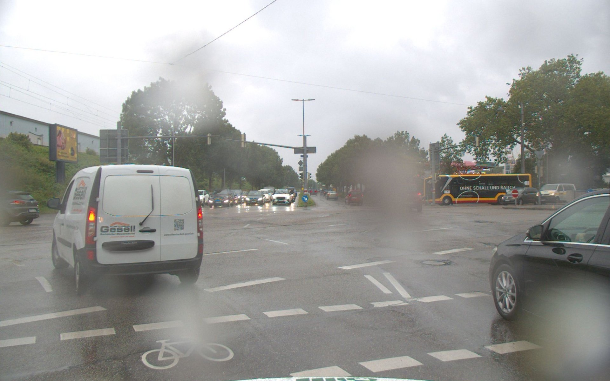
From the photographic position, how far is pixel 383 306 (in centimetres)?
673

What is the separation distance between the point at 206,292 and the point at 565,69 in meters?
71.0

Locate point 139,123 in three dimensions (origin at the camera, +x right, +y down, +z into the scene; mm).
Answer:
(-18032, -6499, 54268)

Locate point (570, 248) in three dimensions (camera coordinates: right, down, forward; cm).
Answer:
(252, 56, 497)

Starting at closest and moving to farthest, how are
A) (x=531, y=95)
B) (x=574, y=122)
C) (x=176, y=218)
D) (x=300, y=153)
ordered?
(x=176, y=218) < (x=300, y=153) < (x=574, y=122) < (x=531, y=95)

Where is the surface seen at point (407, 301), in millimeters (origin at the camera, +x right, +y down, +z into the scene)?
(1324, 1479, 6997)

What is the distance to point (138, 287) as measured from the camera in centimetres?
670

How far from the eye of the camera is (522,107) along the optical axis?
7369 cm

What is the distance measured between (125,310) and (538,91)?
218ft

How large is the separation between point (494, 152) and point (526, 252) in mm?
62615

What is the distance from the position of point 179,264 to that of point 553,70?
235 feet

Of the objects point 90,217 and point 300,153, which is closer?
point 90,217

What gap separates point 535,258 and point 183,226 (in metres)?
4.49

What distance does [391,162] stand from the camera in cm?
7073

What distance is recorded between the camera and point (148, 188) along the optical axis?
689 cm

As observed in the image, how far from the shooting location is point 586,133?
61.1m

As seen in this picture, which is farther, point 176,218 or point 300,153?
point 300,153

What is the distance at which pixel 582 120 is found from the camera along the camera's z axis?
60519 millimetres

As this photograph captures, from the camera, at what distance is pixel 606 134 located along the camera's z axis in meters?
63.1

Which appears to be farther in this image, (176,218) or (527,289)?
(176,218)

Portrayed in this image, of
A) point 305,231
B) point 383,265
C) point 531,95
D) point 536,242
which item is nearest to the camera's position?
point 536,242

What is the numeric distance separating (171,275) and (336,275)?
10.1 ft

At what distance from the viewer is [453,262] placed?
34.3 ft
